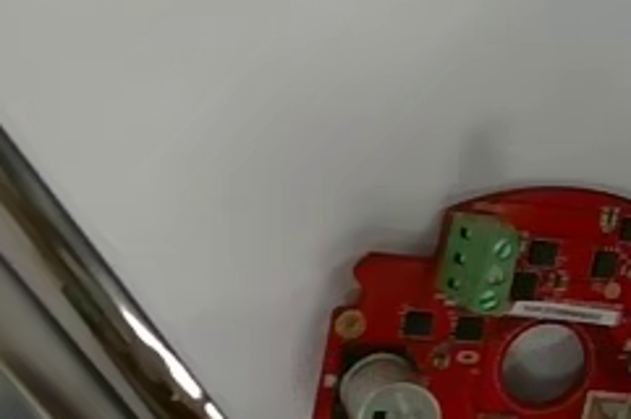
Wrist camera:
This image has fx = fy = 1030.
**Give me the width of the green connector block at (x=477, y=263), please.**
0.5 inches

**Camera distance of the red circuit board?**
8.0 inches

